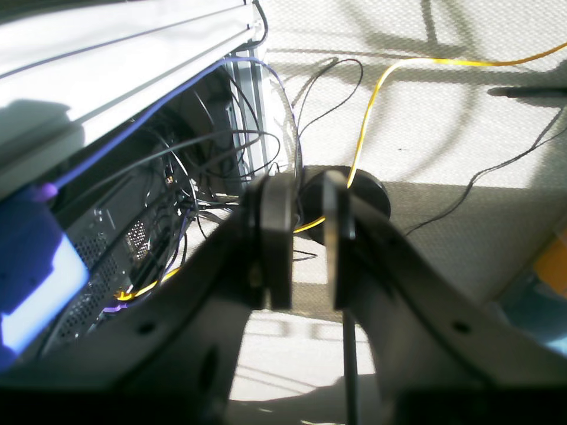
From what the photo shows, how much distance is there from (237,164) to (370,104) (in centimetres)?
28.5

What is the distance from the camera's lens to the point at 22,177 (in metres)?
0.150

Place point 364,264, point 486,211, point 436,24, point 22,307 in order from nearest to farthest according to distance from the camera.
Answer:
point 364,264 → point 22,307 → point 436,24 → point 486,211

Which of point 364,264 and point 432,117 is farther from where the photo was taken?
point 432,117

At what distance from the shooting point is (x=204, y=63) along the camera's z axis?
324 millimetres

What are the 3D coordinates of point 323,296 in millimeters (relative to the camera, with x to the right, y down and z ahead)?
(114, 232, 888)

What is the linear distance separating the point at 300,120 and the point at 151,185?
1.013 feet

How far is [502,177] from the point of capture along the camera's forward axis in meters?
0.658

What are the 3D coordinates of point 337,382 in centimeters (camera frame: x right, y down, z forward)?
(19.6, 61.1, 114.6)

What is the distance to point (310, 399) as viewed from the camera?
122.4 cm

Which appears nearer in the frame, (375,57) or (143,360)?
(143,360)

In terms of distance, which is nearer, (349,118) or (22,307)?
(22,307)

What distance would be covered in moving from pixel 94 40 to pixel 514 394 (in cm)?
23.0

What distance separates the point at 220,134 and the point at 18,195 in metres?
0.499

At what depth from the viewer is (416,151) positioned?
65.3 centimetres

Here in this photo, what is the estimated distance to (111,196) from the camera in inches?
19.72

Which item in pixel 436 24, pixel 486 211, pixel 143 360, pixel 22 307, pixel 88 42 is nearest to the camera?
pixel 143 360

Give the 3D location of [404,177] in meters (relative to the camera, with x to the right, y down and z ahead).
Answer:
(0.267, -0.077, 0.691)

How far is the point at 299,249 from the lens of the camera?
79.6 centimetres

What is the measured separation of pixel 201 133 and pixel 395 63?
1.247 feet

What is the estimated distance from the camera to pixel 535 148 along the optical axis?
2.001 ft

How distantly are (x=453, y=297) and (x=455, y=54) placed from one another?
0.619m

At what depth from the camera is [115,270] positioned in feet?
1.723
